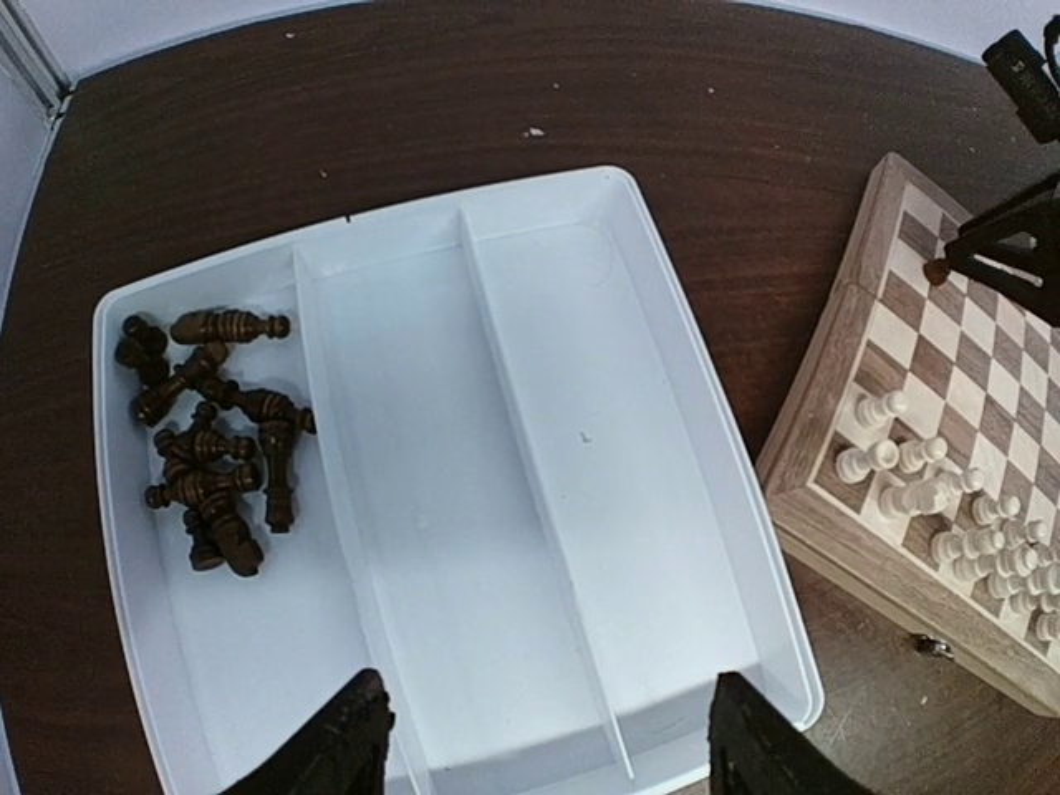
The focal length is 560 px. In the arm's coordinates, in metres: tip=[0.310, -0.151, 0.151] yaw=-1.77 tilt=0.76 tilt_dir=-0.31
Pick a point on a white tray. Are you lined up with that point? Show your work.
White tray: pixel (532, 537)
Going straight down, the gripper lands at: (515, 640)
Gap right in the picture ≈ 0.007 m
Gap up in the picture ≈ 0.045 m
Picture right, in the arm's axes = (cos(yaw), sin(yaw)) = (cos(-1.77), sin(-1.77)) = (-0.198, -0.980)
Picture up, in the arm's axes = (-sin(yaw), cos(yaw)) = (0.980, -0.198)
Move = gap right · picture right + gap up · picture up = 0.007 · (-0.198, -0.980) + 0.045 · (0.980, -0.198) = (0.043, -0.016) m
Goal = tip + move = (0.310, -0.151) + (0.043, -0.016) = (0.353, -0.167) m
Distance to move = √(0.043² + (-0.016)²) = 0.046 m
Lined up (within 0.02 m)? 0.046 ≥ 0.02, so no
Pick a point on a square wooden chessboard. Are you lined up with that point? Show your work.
Square wooden chessboard: pixel (973, 360)
Going straight down, the gripper lands at: (515, 640)
Gap right in the picture ≈ 0.267 m
Gap up in the picture ≈ 0.139 m
Picture right, in the arm's axes = (cos(yaw), sin(yaw)) = (cos(-1.77), sin(-1.77)) = (-0.198, -0.980)
Picture up, in the arm's axes = (-sin(yaw), cos(yaw)) = (0.980, -0.198)
Move = gap right · picture right + gap up · picture up = 0.267 · (-0.198, -0.980) + 0.139 · (0.980, -0.198) = (0.083, -0.289) m
Goal = tip + move = (0.310, -0.151) + (0.083, -0.289) = (0.393, -0.440) m
Distance to move = √(0.083² + (-0.289)²) = 0.301 m
Lined up (within 0.02 m)? 0.301 ≥ 0.02, so no
